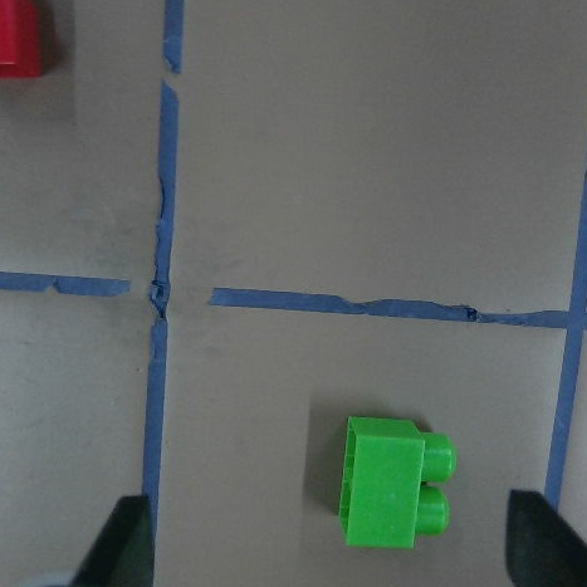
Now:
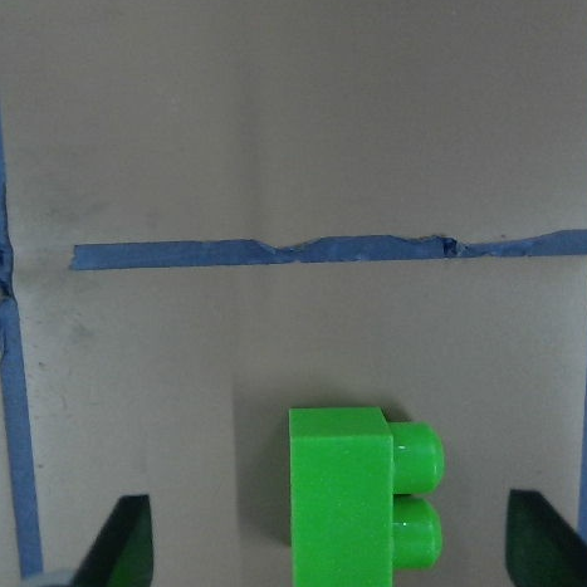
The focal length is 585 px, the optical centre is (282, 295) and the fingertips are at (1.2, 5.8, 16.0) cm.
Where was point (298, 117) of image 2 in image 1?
[379, 217]
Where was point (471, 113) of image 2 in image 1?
[495, 226]
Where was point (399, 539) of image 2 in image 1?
[420, 513]
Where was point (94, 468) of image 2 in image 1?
[205, 447]
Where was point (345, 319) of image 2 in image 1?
[394, 357]
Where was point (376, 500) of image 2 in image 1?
[409, 484]
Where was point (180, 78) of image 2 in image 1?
[303, 183]
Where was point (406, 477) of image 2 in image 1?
[428, 470]
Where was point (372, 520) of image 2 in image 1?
[405, 497]
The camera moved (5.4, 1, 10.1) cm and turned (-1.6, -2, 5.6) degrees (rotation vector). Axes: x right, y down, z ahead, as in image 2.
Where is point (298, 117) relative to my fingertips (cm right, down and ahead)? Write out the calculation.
Same point in image 1: (379, 217)
Lens distortion: small
Corrected for the turn = (379, 217) rotated by (1.6, 2, -5.6) degrees = (392, 190)
Shift in x = 392 − 298 = 94 px
Pixels from centre = 392 − 282 = 110 px
Depth = (focal length × move right − pixels from centre × move ahead) / shift = (585 × 5.4 − 110 × 10.1) / 94 = (3159 − 1111) / 94 = 2048 / 94 = 21.8 cm
Right of the camera = (x − centre x) × depth / focal length = (298 − 282) × 21.8 / 585 = 0.6 cm
Down from the camera = (y − centre y) × depth / focal length = (117 − 295) × 21.8 / 585 = -6.6 cm
Offset = (right, down, depth) − fingertips = (0.6, -6.6, 21.8) − (1.2, 5.8, 16.0) = (-0.6, -12.4, 5.8) cm
Between the fingers? no
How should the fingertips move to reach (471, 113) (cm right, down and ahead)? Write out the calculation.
Same point in image 1: (495, 226)
Lens distortion: small
Corrected for the turn = (495, 226) rotated by (1.6, 2, -5.6) degrees = (511, 187)
Shift in y = 187 − 113 = 74 px
Pixels from centre = 187 − 295 = -108 px
Depth = (focal length × move down − pixels from centre × move ahead) / shift = (585 × 1 − (-108) × 10.1) / 74 = (585 − (-1090.8)) / 74 = 1675.8 / 74 = 22.6 cm
Right of the camera = (x − centre x) × depth / focal length = (471 − 282) × 22.6 / 585 = 7.3 cm
Down from the camera = (y − centre y) × depth / focal length = (113 − 295) × 22.6 / 585 = -7.0 cm
Offset = (right, down, depth) − fingertips = (7.3, -7.0, 22.6) − (1.2, 5.8, 16.0) = (6.1, -12.8, 6.6) cm
Between the fingers? no
